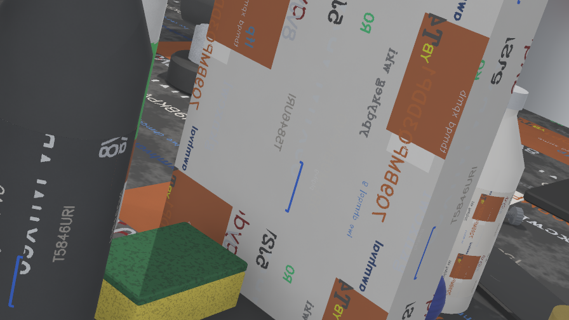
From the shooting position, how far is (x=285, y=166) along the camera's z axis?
54.6cm

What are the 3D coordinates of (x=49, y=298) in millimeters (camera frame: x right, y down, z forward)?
(-114, 67, 401)

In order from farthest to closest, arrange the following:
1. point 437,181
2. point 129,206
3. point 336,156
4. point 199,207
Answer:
point 129,206
point 199,207
point 336,156
point 437,181

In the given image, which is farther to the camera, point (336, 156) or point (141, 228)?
point (141, 228)

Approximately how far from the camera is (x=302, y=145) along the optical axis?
21.04 inches

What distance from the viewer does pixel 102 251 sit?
1.364ft

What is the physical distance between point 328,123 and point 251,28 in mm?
91

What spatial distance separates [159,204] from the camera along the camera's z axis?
26.89 inches

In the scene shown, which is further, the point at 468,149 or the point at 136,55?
the point at 468,149

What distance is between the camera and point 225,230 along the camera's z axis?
1.932 feet

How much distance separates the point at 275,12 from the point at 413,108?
0.401ft

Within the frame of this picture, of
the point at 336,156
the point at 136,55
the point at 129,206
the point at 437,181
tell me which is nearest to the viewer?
the point at 136,55

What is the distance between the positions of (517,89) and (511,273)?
0.20 meters

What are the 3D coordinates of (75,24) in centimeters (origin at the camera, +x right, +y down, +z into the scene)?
(-9.1, -5.9, 35.6)

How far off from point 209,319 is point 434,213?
0.17 meters

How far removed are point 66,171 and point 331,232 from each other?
20.1cm

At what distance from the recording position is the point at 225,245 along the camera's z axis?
0.59 m

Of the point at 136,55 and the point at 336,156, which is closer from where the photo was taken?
the point at 136,55

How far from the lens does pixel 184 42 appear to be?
1.21 meters

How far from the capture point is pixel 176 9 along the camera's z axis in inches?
55.39

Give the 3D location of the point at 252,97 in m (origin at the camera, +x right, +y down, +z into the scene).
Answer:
(-0.022, -0.043, 0.561)

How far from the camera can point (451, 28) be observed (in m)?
0.46

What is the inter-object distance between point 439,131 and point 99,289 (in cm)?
20.7
